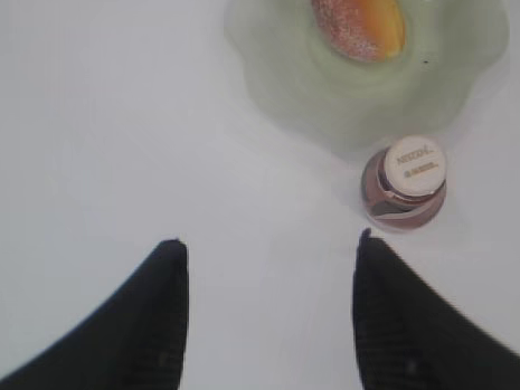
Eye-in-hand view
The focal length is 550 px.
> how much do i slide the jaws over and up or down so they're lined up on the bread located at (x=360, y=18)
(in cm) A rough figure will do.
7 right and 0 up
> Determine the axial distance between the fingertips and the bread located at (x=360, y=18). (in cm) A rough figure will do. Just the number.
33
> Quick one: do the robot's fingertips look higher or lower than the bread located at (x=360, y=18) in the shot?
lower
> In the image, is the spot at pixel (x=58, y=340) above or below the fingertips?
below
